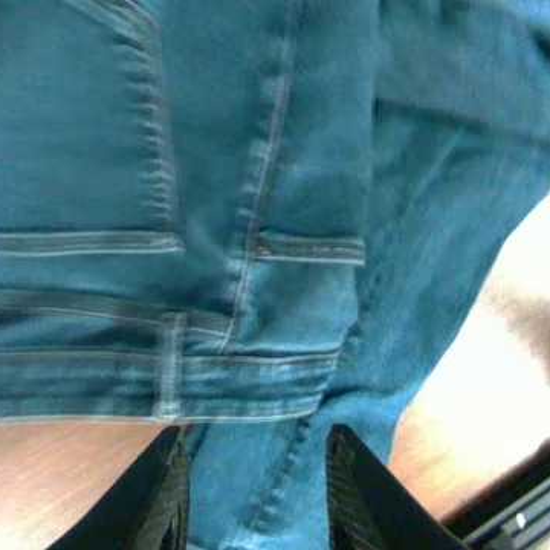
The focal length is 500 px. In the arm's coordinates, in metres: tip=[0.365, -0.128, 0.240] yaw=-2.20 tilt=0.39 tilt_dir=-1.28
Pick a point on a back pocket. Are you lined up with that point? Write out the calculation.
Back pocket: pixel (43, 181)
Spot straight below the gripper: (173, 278)
Offset right in the picture: about -0.073 m
Offset up in the picture: about 0.058 m
Picture right, in the arm's axes = (cos(yaw), sin(yaw)) = (cos(-2.20), sin(-2.20)) = (-0.589, -0.808)
Picture up, in the arm's axes = (-sin(yaw), cos(yaw)) = (0.808, -0.589)
Move = offset right * picture right + offset up * picture up = -0.073 * (-0.589, -0.808) + 0.058 * (0.808, -0.589) = (0.090, 0.025) m
New position = tip + move = (0.365, -0.128) + (0.090, 0.025) = (0.455, -0.103) m
Distance to move = sqrt(0.090^2 + 0.025^2) = 0.093 m
Lined up (within 0.02 m)? 0.093 >= 0.02, so no
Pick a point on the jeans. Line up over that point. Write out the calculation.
Jeans: pixel (475, 127)
Spot straight below the gripper: (173, 278)
Offset right in the picture: about 0.208 m
Offset up in the picture: about 0.100 m
Picture right, in the arm's axes = (cos(yaw), sin(yaw)) = (cos(-2.20), sin(-2.20)) = (-0.589, -0.808)
Picture up, in the arm's axes = (-sin(yaw), cos(yaw)) = (0.808, -0.589)
Move = offset right * picture right + offset up * picture up = 0.208 * (-0.589, -0.808) + 0.100 * (0.808, -0.589) = (-0.042, -0.227) m
New position = tip + move = (0.365, -0.128) + (-0.042, -0.227) = (0.323, -0.355) m
Distance to move = sqrt((-0.042)^2 + (-0.227)^2) = 0.231 m
Lined up before moving (within 0.02 m)? 0.231 >= 0.02, so no
